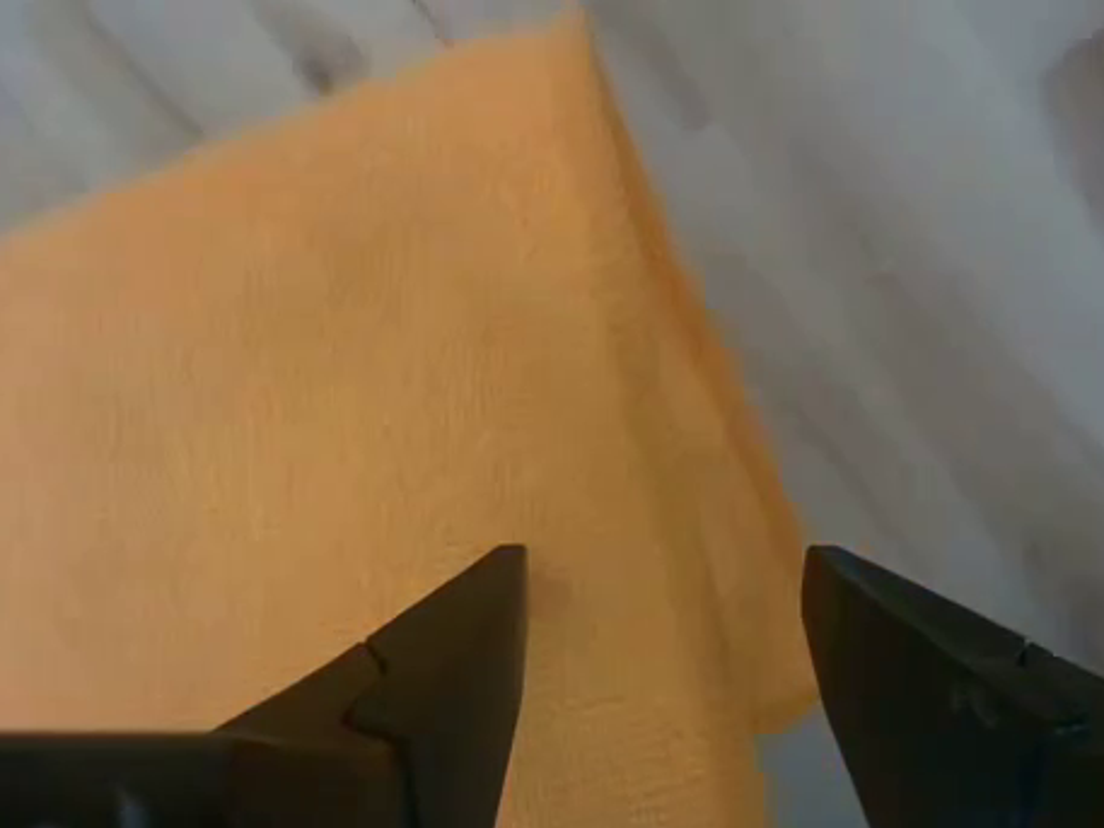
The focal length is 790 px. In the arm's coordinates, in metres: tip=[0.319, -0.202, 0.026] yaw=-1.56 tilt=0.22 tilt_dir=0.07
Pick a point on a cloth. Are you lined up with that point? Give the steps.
Cloth: pixel (334, 363)
Going straight down, the gripper lands at: (654, 525)
Offset right in the image ≈ -0.055 m
Offset up in the image ≈ 0.028 m
Image right, in the arm's axes = (cos(yaw), sin(yaw)) = (cos(-1.56), sin(-1.56)) = (0.011, -1.000)
Image up, in the arm's axes = (-sin(yaw), cos(yaw)) = (1.000, 0.011)
Move = offset right × image right + offset up × image up = -0.055 × (0.011, -1.000) + 0.028 × (1.000, 0.011) = (0.027, 0.055) m
Goal = tip + move = (0.319, -0.202) + (0.027, 0.055) = (0.346, -0.147) m
Length of the move = √(0.027² + 0.055²) = 0.061 m
Lined up (within 0.02 m)? 0.061 ≥ 0.02, so no
